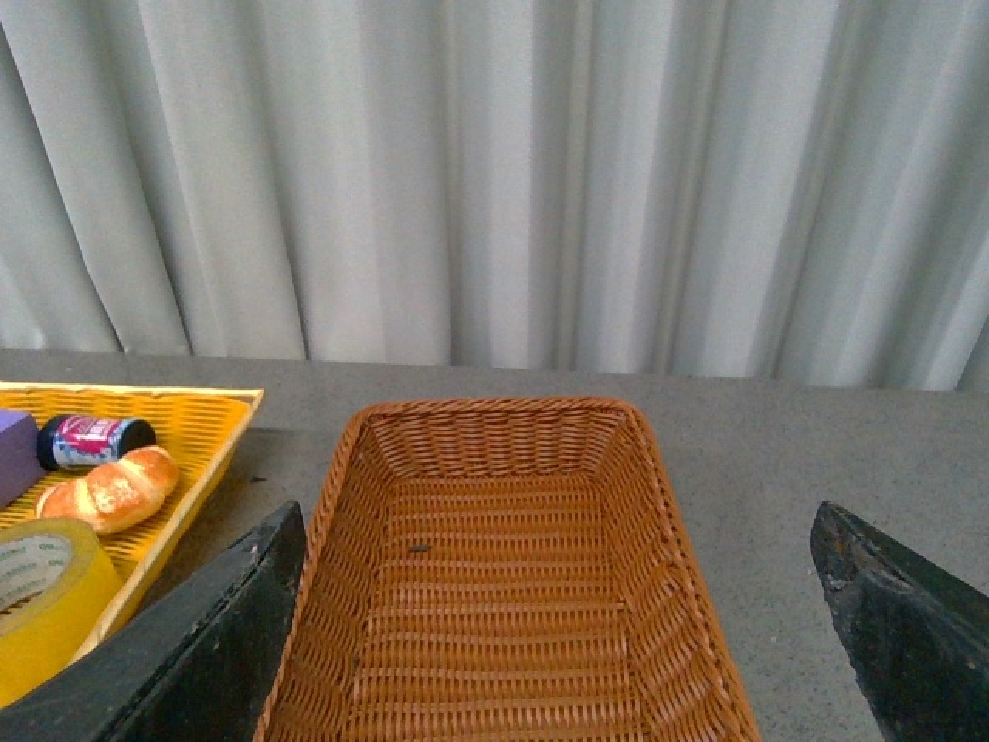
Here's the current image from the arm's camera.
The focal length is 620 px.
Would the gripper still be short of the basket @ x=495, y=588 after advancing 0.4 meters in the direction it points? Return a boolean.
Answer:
false
